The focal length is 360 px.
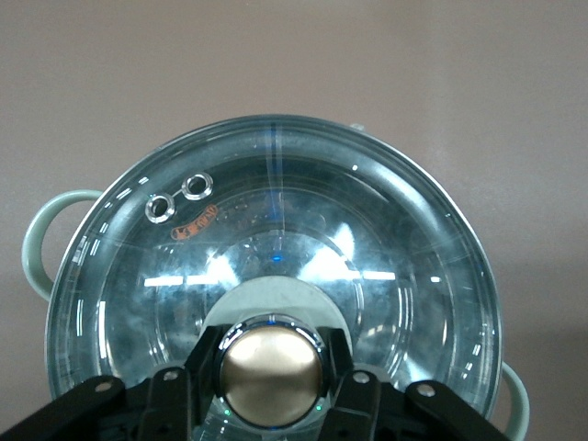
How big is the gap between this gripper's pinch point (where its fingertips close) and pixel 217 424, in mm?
49

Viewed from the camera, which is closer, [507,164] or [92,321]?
[92,321]

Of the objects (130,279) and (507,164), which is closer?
(130,279)

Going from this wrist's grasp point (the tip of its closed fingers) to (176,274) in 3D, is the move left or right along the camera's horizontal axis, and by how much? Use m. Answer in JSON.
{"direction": "left", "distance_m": 0.054}

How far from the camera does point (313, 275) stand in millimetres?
185

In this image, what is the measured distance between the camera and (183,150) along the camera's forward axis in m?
0.180

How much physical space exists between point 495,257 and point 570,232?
7.8 centimetres

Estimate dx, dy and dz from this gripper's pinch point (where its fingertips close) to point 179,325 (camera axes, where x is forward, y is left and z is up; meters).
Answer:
(0.027, 0.053, 0.008)

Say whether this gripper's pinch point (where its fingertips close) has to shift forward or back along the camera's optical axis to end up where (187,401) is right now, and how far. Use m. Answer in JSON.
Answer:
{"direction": "back", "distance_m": 0.065}

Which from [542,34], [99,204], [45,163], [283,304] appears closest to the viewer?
[283,304]

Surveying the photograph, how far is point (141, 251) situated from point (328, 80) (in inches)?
9.49

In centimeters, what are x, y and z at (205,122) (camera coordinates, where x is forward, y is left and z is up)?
(33.2, 8.6, 9.5)

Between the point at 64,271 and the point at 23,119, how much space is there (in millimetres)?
238

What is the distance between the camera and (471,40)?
1.135ft

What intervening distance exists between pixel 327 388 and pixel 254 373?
27 mm

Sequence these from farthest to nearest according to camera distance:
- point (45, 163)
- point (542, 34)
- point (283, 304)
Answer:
point (542, 34) > point (45, 163) > point (283, 304)

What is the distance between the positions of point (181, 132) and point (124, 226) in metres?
0.172

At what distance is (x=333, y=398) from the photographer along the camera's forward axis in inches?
4.84

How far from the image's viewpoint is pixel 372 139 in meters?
0.177

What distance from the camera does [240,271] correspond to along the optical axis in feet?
0.611

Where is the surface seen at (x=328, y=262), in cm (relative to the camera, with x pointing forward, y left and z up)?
(18.8, -1.7, -2.0)

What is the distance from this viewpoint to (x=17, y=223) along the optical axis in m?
0.322

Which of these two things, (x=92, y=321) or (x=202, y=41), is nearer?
(x=92, y=321)

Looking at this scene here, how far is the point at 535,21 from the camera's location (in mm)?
349

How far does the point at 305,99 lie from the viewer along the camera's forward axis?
13.26 inches

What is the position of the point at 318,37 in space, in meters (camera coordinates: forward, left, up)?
(0.341, -0.021, 0.180)

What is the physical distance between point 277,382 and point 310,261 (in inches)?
2.87
